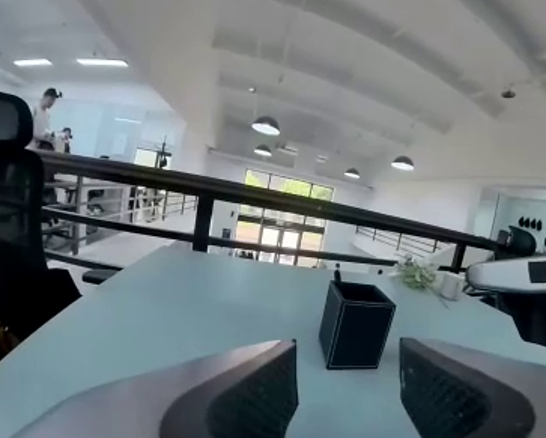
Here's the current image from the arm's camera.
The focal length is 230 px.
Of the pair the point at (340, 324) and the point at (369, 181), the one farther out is the point at (369, 181).
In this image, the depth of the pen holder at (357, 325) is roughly 30 centimetres.
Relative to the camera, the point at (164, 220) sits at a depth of 509 centimetres.
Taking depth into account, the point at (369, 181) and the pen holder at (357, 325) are 747 centimetres apart.
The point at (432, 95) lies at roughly 364 centimetres from the camera.
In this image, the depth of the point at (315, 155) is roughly 692 centimetres.
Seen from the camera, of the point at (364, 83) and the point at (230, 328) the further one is the point at (364, 83).
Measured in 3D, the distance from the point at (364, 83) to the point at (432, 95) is 149 centimetres.
